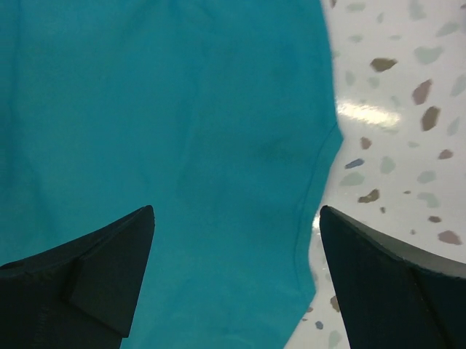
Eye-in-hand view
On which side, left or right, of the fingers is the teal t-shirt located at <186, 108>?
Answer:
left
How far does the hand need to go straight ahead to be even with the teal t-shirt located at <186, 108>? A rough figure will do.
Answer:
13 centimetres
